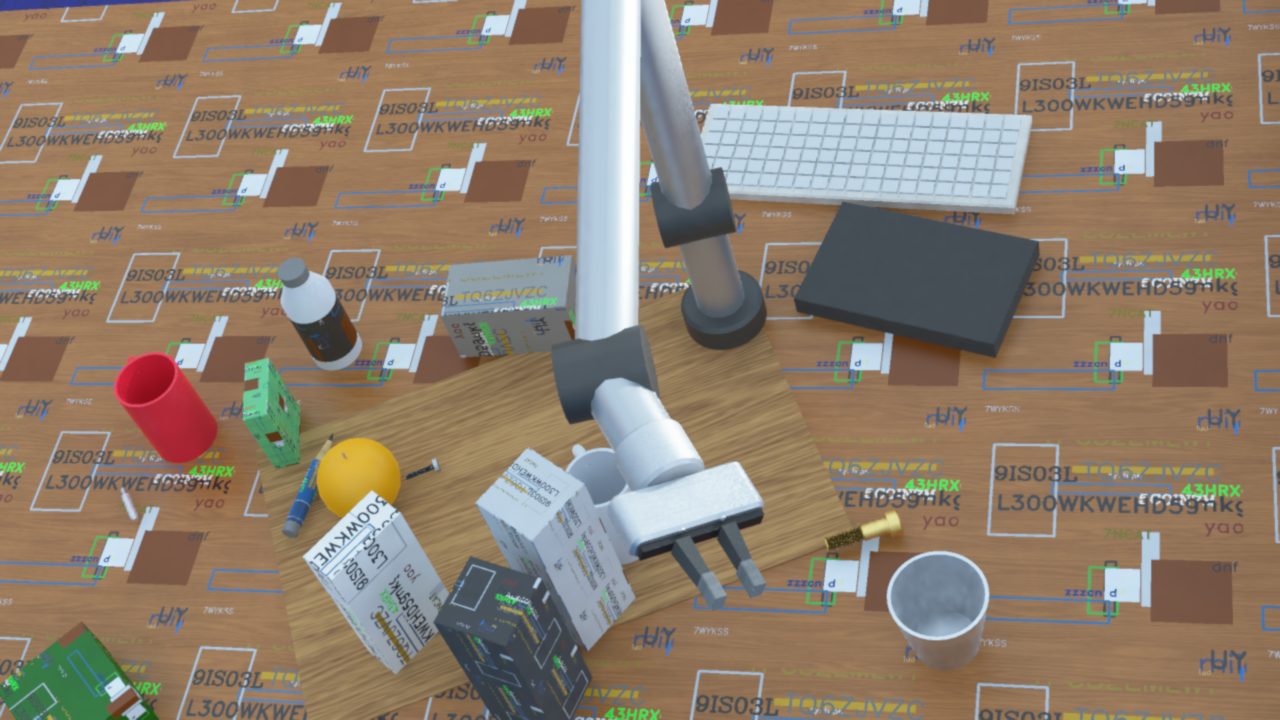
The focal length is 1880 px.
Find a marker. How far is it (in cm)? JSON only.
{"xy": [305, 495], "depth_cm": 190.3}
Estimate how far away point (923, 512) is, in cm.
175.3
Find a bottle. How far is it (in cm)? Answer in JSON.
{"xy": [318, 316], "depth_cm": 195.1}
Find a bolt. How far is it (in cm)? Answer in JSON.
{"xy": [868, 531], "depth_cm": 172.9}
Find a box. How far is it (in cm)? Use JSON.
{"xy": [513, 644], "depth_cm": 156.2}
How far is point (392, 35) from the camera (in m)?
2.33
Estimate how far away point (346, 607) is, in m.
1.69
